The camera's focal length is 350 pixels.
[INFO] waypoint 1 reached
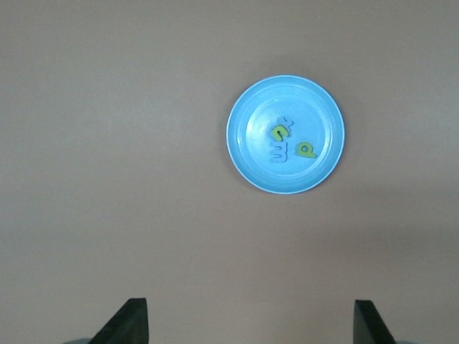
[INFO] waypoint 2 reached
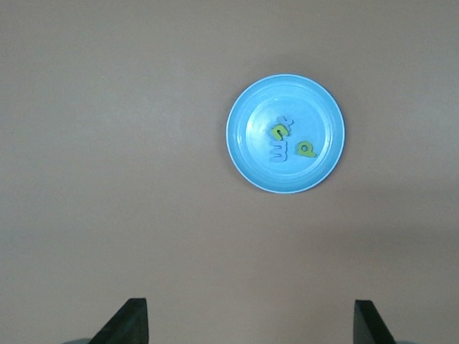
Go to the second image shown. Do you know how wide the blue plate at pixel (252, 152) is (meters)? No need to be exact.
Roughly 0.20 metres
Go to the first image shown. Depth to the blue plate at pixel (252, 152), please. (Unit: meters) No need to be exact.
Roughly 0.61 metres
